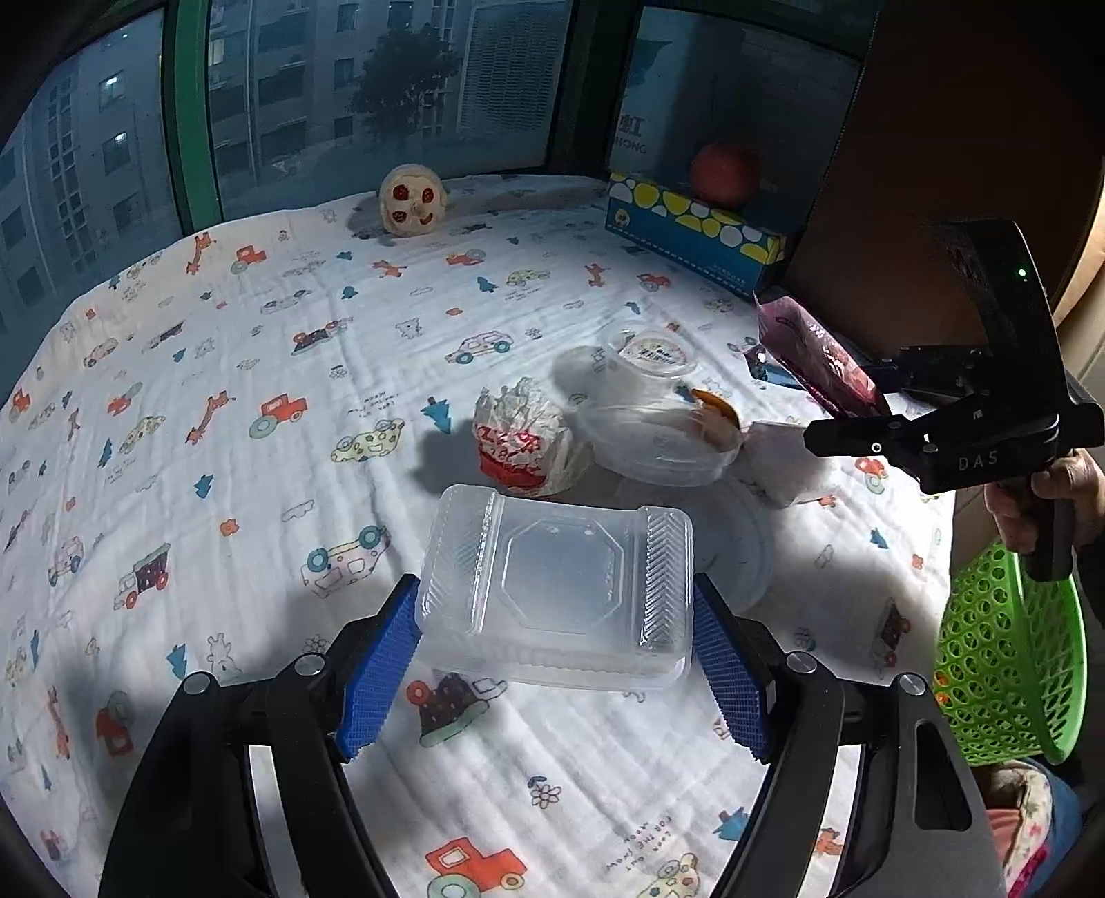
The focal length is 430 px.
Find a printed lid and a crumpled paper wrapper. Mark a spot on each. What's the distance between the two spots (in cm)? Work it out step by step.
Printed lid: at (653, 353), depth: about 29.1 cm
Crumpled paper wrapper: at (525, 439), depth: about 19.5 cm
Offset in the image plane: about 11.0 cm
Depth offset = 29.1 - 19.5 = 9.6 cm
Total distance = sqrt(offset in the image plane^2 + depth offset^2) = sqrt(11.0^2 + 9.6^2) = 14.6 cm
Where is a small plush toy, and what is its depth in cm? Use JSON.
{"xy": [413, 201], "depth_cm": 37.6}
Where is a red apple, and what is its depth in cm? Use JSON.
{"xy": [726, 173], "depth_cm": 35.2}
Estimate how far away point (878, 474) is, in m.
0.272
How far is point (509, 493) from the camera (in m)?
0.224
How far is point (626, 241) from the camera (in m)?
0.475
